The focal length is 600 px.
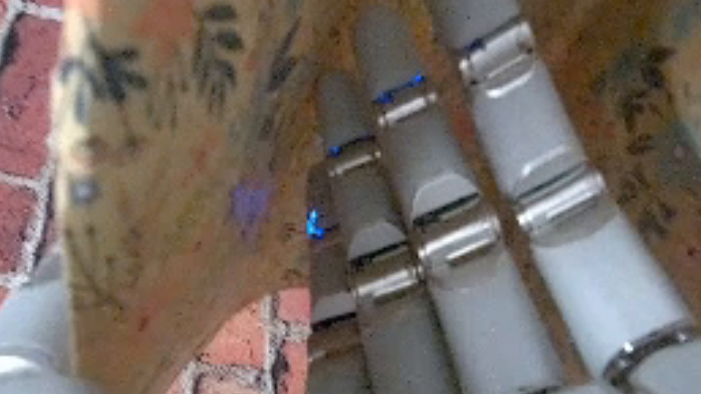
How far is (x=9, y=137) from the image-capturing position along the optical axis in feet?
1.791

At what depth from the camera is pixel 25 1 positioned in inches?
25.44

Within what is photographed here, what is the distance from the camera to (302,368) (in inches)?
20.08

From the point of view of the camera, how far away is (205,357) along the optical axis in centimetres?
48.3

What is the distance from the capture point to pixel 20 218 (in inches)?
19.79
